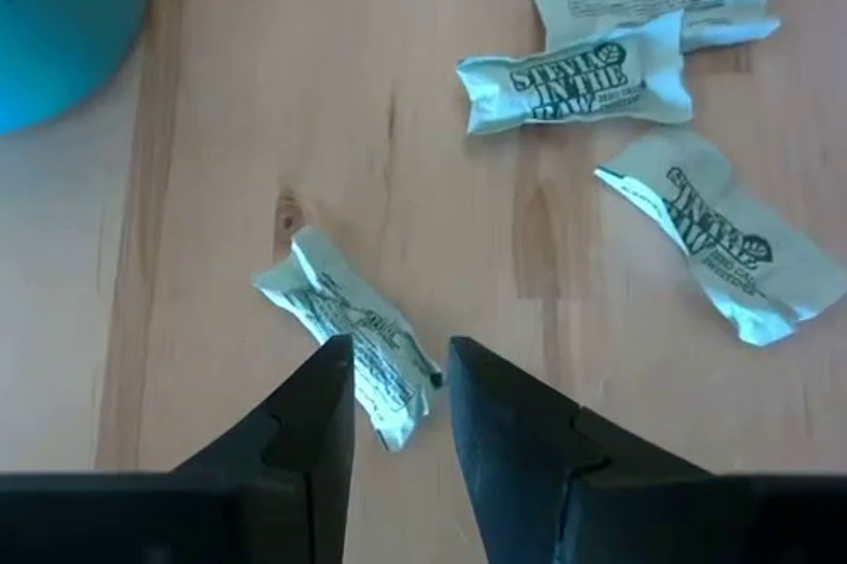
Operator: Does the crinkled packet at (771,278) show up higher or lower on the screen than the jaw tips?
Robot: In the picture, the crinkled packet at (771,278) appears higher than the jaw tips.
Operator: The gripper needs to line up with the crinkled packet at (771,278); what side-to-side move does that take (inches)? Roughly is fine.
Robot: Best guess: 4 in to the right.
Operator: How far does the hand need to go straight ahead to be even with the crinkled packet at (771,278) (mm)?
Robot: That'd be 29 mm.
